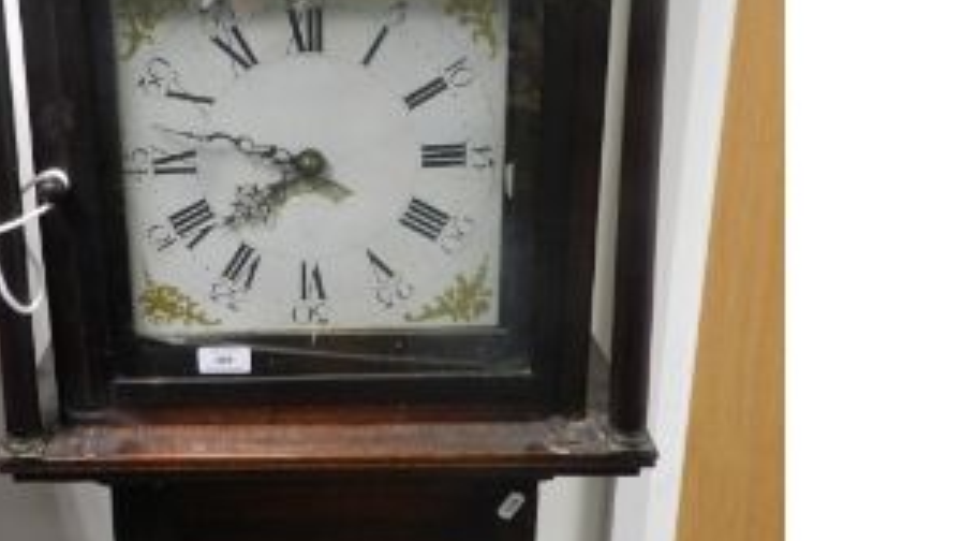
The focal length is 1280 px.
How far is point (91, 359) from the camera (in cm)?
99.5
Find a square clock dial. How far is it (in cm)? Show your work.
Location: (313, 149)
Edge pixels: (123, 169), (506, 133)
Size in the image = √((506 − 123)² + (169 − 133)²) = 385 px
Physical size ≈ 29.0 cm
Depth = focal length × physical size ÷ size in the image = 1280 × 29.0 ÷ 385 = 96.4 cm
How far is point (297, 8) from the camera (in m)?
0.94
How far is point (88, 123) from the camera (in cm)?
95.3
